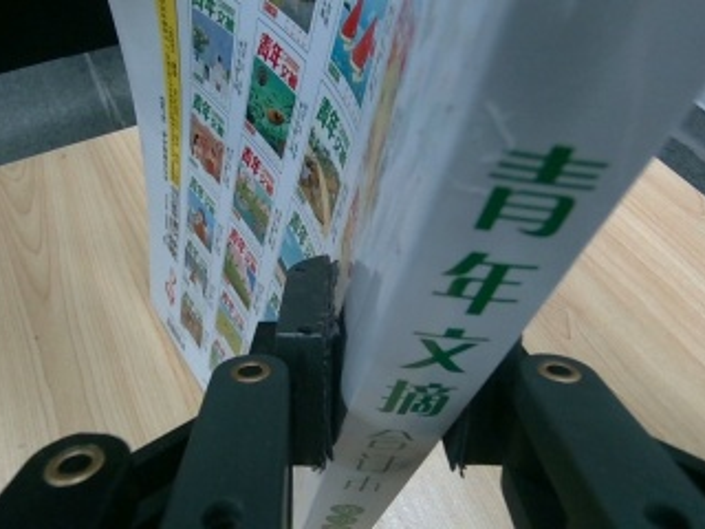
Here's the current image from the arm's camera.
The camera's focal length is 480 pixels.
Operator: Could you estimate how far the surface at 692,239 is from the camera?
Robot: About 35.9 centimetres.
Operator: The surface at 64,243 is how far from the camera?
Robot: About 32.2 centimetres.
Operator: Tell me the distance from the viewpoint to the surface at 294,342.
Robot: About 7.5 centimetres.
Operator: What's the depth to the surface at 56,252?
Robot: About 31.7 centimetres.
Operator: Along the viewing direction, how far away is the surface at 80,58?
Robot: About 141.8 centimetres.
